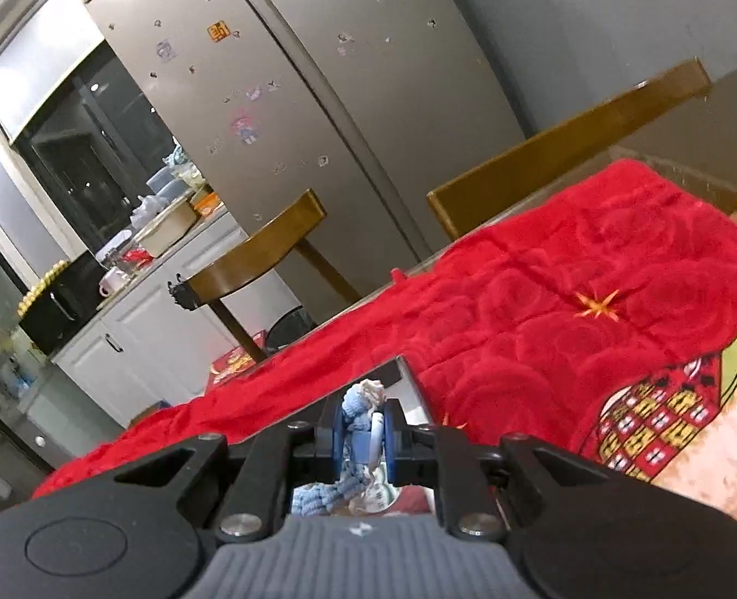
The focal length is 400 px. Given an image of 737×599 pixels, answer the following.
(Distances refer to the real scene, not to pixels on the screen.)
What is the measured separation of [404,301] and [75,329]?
6.352ft

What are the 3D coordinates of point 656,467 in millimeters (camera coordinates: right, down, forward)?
(119, 68, 126)

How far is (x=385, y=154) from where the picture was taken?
115.3cm

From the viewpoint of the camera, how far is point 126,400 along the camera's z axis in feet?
5.94

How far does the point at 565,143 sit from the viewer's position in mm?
470

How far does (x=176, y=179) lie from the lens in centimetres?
166.4

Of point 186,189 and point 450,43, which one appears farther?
point 186,189

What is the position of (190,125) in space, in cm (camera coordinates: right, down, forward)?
(-50.9, -50.2, 101.9)

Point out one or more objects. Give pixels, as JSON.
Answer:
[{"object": "end wall", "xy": [410, 383]}]

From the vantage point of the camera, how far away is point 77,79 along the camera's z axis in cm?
147.7

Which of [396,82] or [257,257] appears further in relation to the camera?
[396,82]

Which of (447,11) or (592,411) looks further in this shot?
(447,11)

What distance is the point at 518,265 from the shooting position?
0.28m

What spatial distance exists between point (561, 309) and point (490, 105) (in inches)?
43.65

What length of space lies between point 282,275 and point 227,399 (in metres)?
0.96

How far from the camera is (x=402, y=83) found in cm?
106.5

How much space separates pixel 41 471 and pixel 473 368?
2111 mm

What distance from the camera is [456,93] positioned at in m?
1.09
